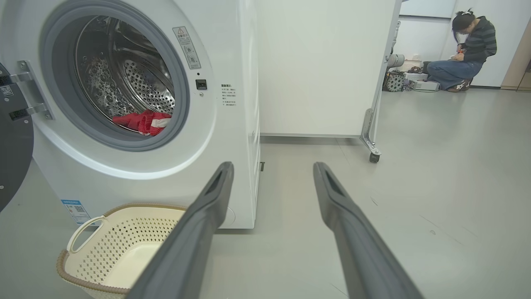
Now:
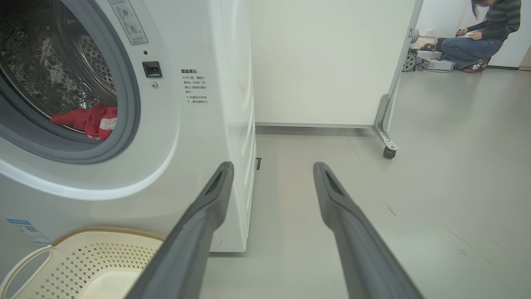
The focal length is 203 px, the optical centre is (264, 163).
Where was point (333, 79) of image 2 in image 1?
[325, 97]
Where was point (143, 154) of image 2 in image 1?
[185, 144]
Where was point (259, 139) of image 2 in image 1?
[263, 147]
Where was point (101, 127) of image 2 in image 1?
[152, 125]
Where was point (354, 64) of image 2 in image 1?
[342, 84]
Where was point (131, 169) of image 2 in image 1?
[174, 155]
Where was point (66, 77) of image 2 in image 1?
[112, 91]
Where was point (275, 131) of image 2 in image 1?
[276, 141]
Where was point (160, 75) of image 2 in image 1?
[205, 88]
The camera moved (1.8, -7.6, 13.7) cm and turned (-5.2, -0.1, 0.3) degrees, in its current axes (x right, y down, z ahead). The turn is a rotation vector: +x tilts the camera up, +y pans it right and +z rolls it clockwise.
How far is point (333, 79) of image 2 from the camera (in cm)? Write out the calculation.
Match in image 1: (325, 97)
Lens distortion: small
Corrected for the turn = (325, 97) rotated by (5.2, 0.1, -0.3) degrees = (327, 76)
Shift in x = 327 - 333 = -6 px, too small to triangulate
Depth ≈ 84.6 cm
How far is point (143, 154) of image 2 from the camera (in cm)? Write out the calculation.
Match in image 1: (185, 144)
Lens distortion: small
Corrected for the turn = (185, 144) rotated by (5.2, 0.1, -0.3) degrees = (184, 126)
Shift in x = 184 - 143 = 41 px
Pixels from centre = 184 - 264 = -80 px
Depth = (focal length · move right - pixels from centre · move ahead) / shift = (203 · 1.8 - (-80) · 13.7) / 41 = (365.4 - (-1096)) / 41 = 1461.4 / 41 = 35.6 cm
